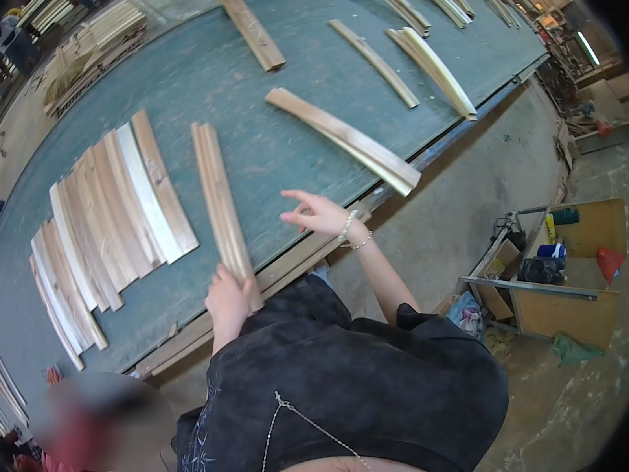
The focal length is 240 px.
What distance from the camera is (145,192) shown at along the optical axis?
0.466 meters

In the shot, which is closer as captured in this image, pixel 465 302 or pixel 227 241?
pixel 227 241

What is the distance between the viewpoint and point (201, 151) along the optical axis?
0.458 meters

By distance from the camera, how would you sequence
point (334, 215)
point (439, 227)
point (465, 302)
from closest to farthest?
point (334, 215) → point (465, 302) → point (439, 227)

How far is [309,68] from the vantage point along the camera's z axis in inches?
22.11

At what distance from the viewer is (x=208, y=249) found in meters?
0.501

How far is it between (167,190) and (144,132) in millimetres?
192

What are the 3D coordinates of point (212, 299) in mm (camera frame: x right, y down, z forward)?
(-164, 104, 359)

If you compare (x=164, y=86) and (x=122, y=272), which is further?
(x=164, y=86)

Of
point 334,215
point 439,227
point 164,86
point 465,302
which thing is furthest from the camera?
point 439,227

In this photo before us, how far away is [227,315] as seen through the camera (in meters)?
0.331

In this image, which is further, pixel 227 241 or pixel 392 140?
pixel 392 140

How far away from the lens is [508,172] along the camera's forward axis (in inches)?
66.51

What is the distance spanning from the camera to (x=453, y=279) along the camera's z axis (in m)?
1.495

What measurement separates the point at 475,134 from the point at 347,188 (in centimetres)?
188.7

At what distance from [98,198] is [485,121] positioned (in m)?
2.726

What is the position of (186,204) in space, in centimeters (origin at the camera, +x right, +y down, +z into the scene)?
(-29.3, -7.4, 49.7)

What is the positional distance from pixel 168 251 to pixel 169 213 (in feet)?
0.288

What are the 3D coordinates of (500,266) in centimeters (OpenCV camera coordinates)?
(147.8, 23.3, 147.7)

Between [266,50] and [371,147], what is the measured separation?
0.393 metres

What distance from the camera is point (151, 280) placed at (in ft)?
1.545

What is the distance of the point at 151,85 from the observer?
0.480 meters

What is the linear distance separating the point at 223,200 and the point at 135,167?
11.17 inches
